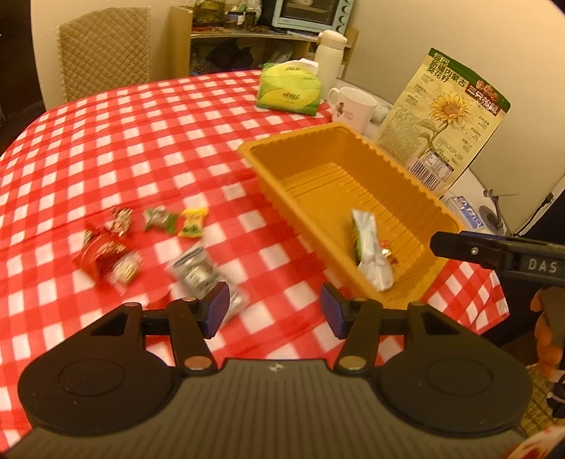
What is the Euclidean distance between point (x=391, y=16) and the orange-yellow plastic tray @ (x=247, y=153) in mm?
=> roughly 1250 mm
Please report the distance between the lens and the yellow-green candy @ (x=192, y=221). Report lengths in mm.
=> Maybe 304 mm.
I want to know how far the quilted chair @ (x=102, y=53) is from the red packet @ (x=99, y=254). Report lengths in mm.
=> It comes to 1092 mm.
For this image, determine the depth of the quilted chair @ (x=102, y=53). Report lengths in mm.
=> It's 771 mm away.
